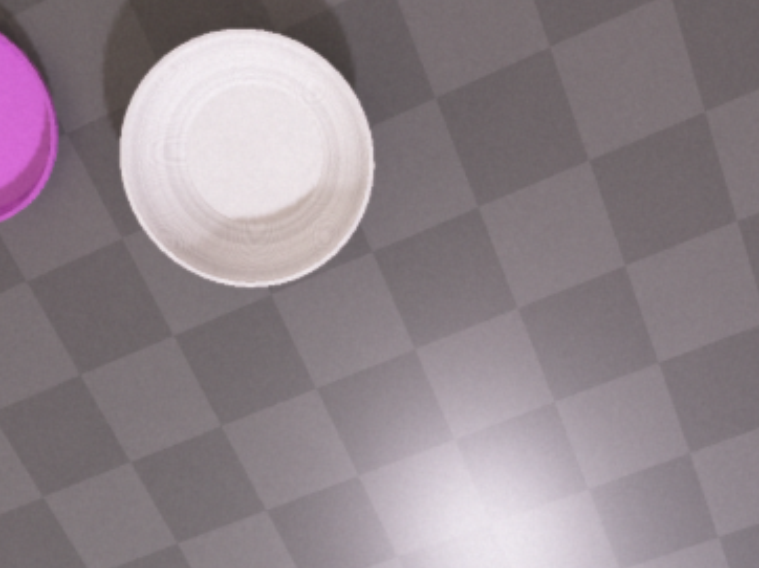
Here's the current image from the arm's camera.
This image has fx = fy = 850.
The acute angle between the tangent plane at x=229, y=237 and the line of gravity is 44 degrees.
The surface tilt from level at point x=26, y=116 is 0 degrees.
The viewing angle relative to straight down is 16 degrees.
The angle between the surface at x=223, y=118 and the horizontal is 0 degrees.
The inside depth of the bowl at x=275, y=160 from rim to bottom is 2.3 cm.
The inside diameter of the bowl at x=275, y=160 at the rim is 9.2 cm.
